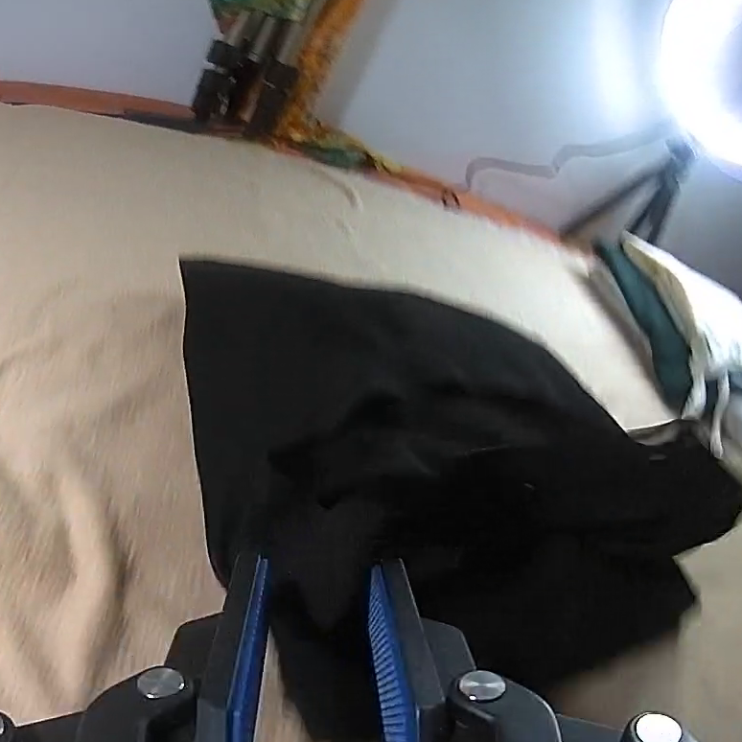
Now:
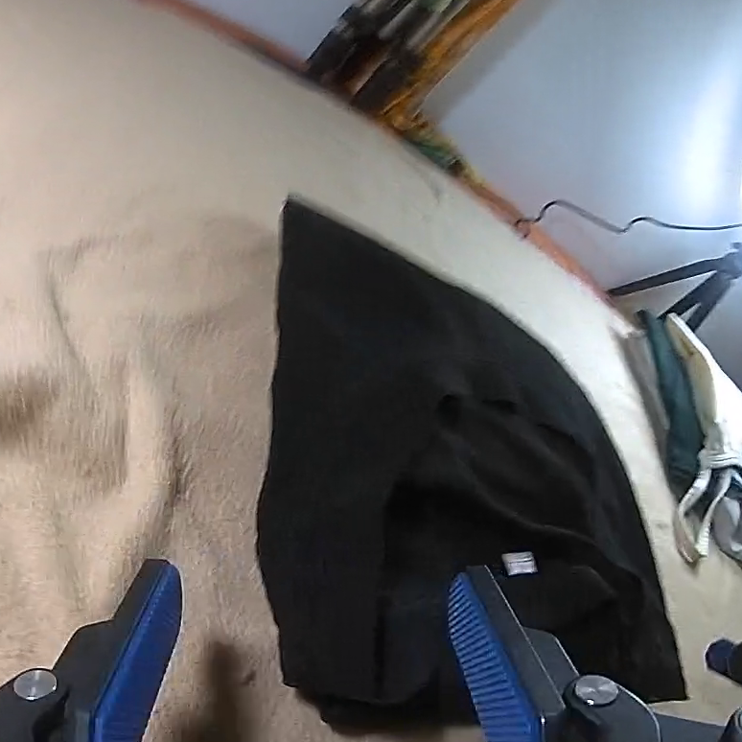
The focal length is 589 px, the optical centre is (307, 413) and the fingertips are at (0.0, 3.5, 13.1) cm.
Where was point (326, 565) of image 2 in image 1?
[282, 603]
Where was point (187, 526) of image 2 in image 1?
[143, 604]
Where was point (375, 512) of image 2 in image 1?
[324, 538]
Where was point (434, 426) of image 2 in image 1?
[374, 438]
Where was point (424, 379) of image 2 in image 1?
[352, 395]
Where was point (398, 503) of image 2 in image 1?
[350, 523]
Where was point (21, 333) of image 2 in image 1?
out of view
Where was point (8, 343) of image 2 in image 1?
out of view
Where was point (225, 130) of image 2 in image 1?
[117, 209]
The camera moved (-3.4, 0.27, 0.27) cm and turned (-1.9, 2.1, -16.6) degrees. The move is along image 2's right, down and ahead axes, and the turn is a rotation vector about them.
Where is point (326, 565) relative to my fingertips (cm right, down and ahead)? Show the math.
In image 1: (282, 603)
Lens distortion: small
Without the rotation = (282, 603) rotated by (1.9, -2.1, 16.6) degrees = (211, 565)
Parallax in x = 211 - 326 = -115 px
Pixels from centre = 211 - 307 = -96 px
Depth = (focal length * move right - pixels from centre * move ahead) / parallax = (589 * (-3.4) - (-96) * 0.27) / (-115) = (-2002.6 - (-25.92)) / (-115) = -1976.68 / (-115) = 17.2 cm
Right of the camera = (x - centre x) * depth / focal length = (326 - 307) * 17.2 / 589 = 0.6 cm
Down from the camera = (y - centre y) * depth / focal length = (565 - 413) * 17.2 / 589 = 4.4 cm
From the fingertips = (right, down, depth) - fingertips = (0.6, 4.4, 17.2) - (0.0, 3.5, 13.1) = (0.6, 0.9, 4.1) cm
Between the fingers? no
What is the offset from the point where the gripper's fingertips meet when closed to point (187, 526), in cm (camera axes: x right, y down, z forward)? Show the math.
In image 1: (143, 604)
Lens distortion: too large to triangulate
Depth ≈ 15.7 cm
Right of the camera = (x - centre x) * depth / focal length = (187 - 307) * 15.7 / 589 = -3.2 cm
Down from the camera = (y - centre y) * depth / focal length = (526 - 413) * 15.7 / 589 = 3.0 cm
From the fingertips = (right, down, depth) - fingertips = (-3.2, 3.0, 15.7) - (0.0, 3.5, 13.1) = (-3.2, -0.5, 2.6) cm
Between the fingers? no
